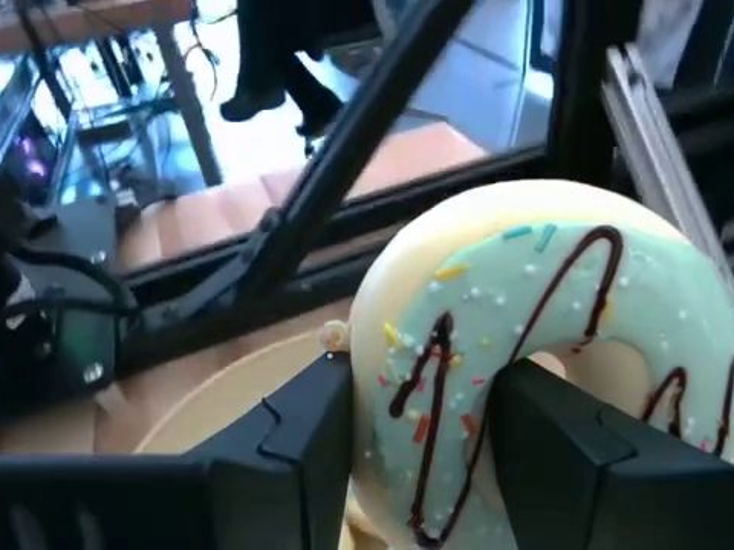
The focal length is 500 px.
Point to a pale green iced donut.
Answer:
[557, 275]

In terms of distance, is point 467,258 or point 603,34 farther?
point 603,34

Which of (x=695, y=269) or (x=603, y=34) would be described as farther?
(x=603, y=34)

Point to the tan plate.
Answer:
[213,420]

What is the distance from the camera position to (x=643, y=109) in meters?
0.268

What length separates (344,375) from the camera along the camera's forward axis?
87 millimetres

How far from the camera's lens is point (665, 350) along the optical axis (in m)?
0.094

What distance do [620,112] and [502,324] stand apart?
0.239 m

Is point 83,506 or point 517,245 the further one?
point 517,245

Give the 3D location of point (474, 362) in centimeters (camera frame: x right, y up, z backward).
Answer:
(1.9, -1.5, -8.6)

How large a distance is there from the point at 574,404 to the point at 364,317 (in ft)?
0.128

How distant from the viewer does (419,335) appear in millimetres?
85

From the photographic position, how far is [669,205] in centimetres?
23.1

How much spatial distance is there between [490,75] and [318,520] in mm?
321

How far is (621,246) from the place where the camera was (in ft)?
0.290

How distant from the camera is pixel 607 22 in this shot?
0.850ft

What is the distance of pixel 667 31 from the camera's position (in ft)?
0.818

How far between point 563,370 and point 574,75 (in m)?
0.233

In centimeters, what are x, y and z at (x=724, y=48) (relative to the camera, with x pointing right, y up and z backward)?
(22.1, 14.0, -30.0)
